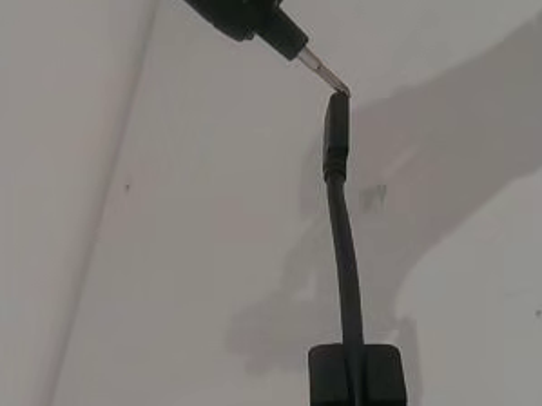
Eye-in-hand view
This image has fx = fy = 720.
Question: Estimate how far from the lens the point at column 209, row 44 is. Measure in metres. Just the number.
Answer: 0.65

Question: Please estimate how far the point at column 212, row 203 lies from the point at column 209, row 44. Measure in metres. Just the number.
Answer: 0.22

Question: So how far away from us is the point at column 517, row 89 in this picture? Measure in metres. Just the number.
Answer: 0.34

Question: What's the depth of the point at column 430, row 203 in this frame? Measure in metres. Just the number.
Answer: 0.33

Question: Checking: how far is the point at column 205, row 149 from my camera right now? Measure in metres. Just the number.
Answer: 0.53

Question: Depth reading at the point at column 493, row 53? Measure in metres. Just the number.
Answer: 0.37

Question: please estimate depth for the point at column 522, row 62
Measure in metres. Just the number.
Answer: 0.35

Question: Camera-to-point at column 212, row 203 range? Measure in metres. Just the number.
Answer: 0.48

